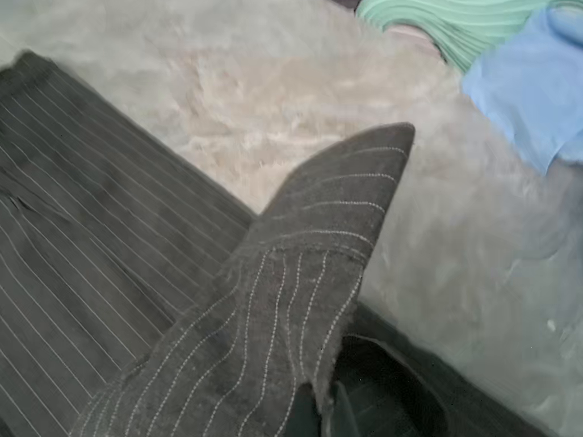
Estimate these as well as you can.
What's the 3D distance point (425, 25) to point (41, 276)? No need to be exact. 53 centimetres.
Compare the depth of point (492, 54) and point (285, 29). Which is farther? Point (285, 29).
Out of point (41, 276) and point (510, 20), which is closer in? Point (41, 276).
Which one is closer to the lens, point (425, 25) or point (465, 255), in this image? Point (465, 255).
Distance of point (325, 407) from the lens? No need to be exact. 9 centimetres.
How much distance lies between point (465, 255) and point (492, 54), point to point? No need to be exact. 24 centimetres.
